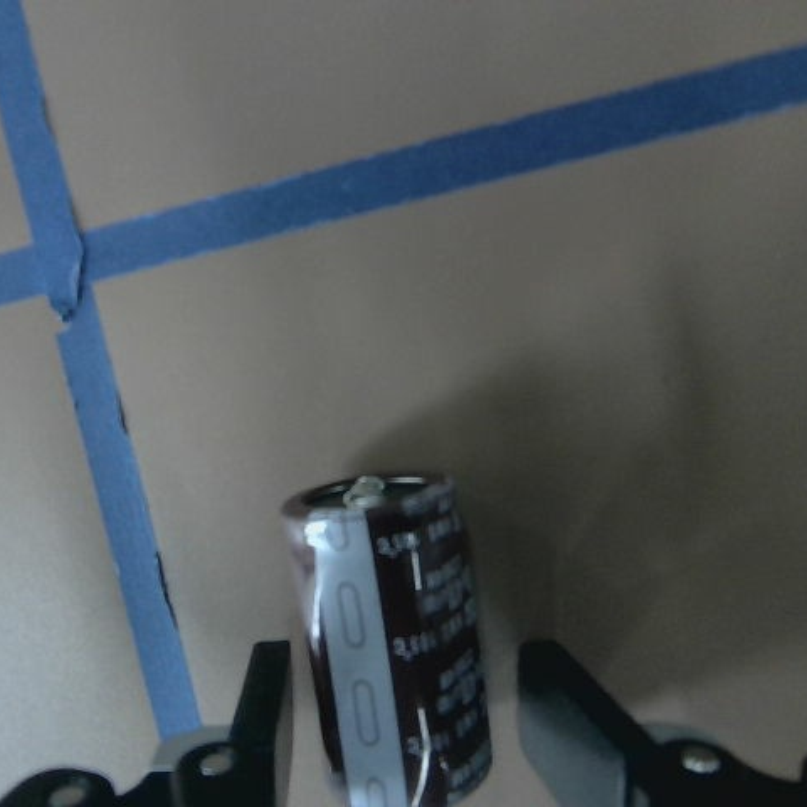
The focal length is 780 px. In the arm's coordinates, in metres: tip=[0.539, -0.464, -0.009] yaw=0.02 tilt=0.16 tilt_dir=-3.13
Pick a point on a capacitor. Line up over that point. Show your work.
Capacitor: pixel (380, 542)
Where the gripper would land: (406, 685)
Offset right in the picture ≈ 0.000 m
Offset up in the picture ≈ 0.041 m
Picture right, in the arm's axes = (cos(yaw), sin(yaw)) = (cos(0.02), sin(0.02)) = (1.000, 0.020)
Picture up, in the arm's axes = (-sin(yaw), cos(yaw)) = (-0.020, 1.000)
Move = offset right · picture right + offset up · picture up = 0.000 · (1.000, 0.020) + 0.041 · (-0.020, 1.000) = (-0.001, 0.041) m
Goal = tip + move = (0.539, -0.464) + (-0.001, 0.041) = (0.538, -0.423) m
Length of the move = √((-0.001)² + 0.041²) = 0.041 m
Lined up already (within 0.02 m)? 0.041 ≥ 0.02, so no
